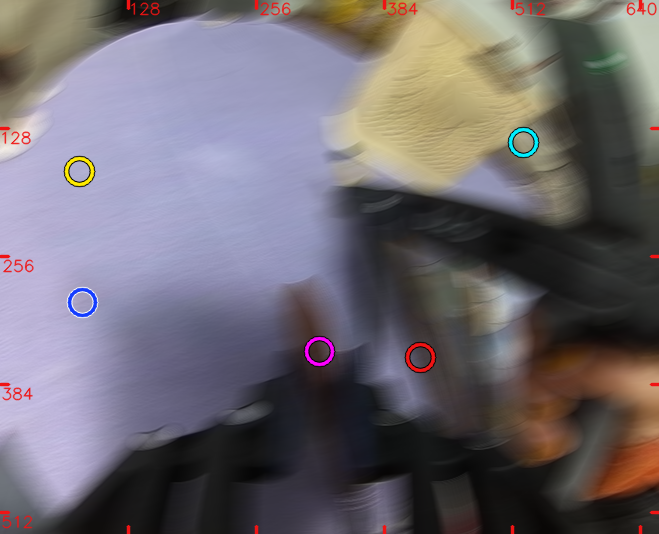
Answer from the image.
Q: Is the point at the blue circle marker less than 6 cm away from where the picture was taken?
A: no
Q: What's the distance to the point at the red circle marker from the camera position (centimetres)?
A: 16.9
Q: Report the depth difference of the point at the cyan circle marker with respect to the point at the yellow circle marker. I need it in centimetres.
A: 50.6
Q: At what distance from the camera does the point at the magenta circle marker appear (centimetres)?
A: 11.3
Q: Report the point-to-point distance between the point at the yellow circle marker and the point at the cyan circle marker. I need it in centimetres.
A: 87.4
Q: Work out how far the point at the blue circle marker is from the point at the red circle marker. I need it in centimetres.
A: 18.1
